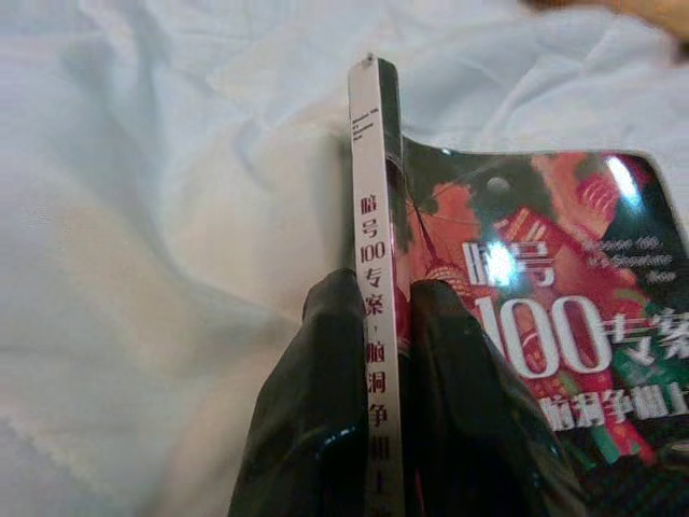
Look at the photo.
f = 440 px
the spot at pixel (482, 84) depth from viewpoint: 17.6 centimeters
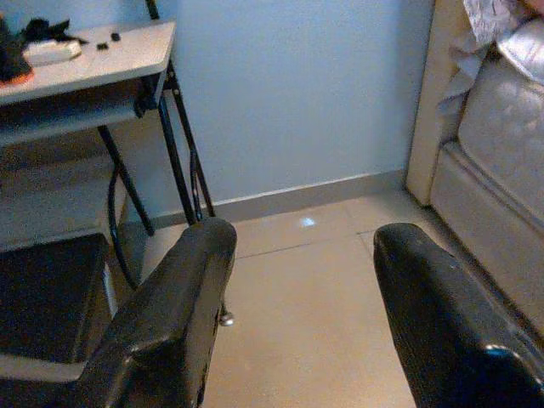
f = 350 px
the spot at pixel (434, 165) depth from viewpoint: 108.7 centimeters
